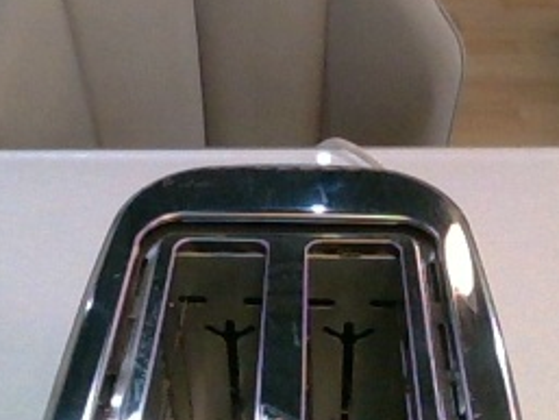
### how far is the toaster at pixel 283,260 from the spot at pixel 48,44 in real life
56.7 centimetres or so.

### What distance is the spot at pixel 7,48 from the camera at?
79.3 centimetres from the camera.

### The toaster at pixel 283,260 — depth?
Looks like 33.7 centimetres.

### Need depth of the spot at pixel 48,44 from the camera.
It's 82.6 centimetres away.

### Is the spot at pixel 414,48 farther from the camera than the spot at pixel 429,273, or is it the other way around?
The spot at pixel 414,48 is deeper.

